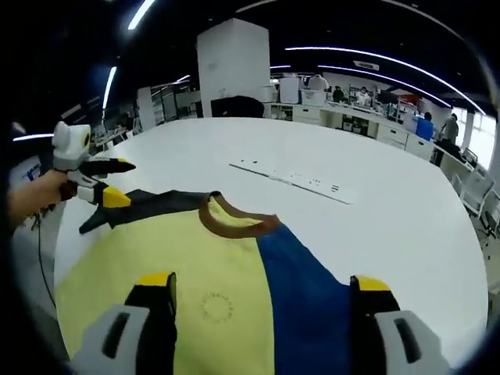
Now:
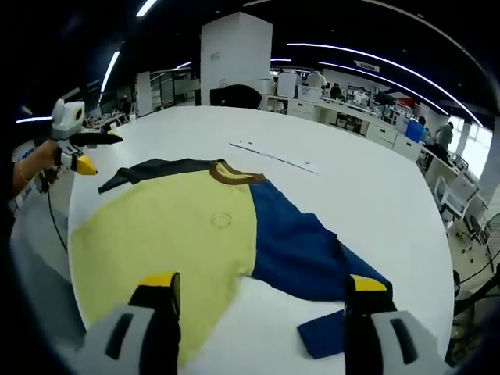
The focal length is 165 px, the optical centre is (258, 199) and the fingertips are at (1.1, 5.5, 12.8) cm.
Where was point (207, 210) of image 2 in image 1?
[196, 285]
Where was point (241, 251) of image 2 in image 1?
[251, 370]
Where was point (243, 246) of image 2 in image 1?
[254, 362]
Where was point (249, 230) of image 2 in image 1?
[262, 331]
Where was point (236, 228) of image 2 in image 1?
[241, 326]
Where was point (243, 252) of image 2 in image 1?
[255, 372]
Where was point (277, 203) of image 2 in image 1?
[303, 270]
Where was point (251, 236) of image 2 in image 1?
[266, 344]
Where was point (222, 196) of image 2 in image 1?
[217, 259]
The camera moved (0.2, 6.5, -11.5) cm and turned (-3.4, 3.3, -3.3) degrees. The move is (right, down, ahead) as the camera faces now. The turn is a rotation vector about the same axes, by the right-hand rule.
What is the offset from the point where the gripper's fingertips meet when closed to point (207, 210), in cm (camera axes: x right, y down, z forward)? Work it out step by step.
In image 1: (196, 285)
Lens distortion: too large to triangulate
Estimated depth ≈ 27.1 cm
Right of the camera ≈ -8.8 cm
Down from the camera ≈ 1.9 cm
Offset = (right, down, depth) - fingertips = (-8.8, 1.9, 27.1) - (1.1, 5.5, 12.8) = (-9.9, -3.6, 14.3) cm
If I closed now, would that point be between the fingertips? no
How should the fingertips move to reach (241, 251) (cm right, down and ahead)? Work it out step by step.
In image 1: (251, 370)
Lens distortion: too large to triangulate
Estimated depth ≈ 21.1 cm
Right of the camera ≈ -2.4 cm
Down from the camera ≈ 7.0 cm
Offset = (right, down, depth) - fingertips = (-2.4, 7.0, 21.1) - (1.1, 5.5, 12.8) = (-3.5, 1.5, 8.3) cm
If I closed now, would that point be between the fingertips? no
